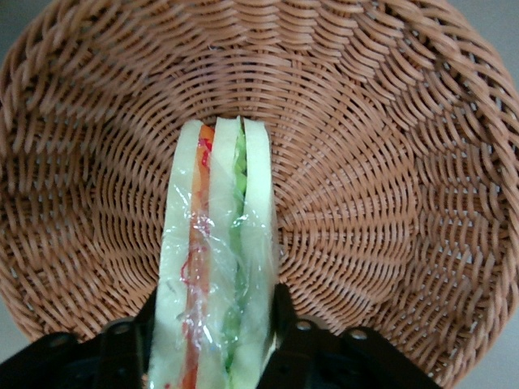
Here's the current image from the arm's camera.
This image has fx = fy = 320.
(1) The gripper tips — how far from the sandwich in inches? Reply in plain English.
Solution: The fingertips are 1.4 in from the sandwich.
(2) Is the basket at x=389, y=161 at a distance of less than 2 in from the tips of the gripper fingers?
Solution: no
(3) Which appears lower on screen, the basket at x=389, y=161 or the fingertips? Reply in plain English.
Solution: In the picture, the fingertips appear lower than the basket at x=389, y=161.
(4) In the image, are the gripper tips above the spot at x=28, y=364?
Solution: Yes.
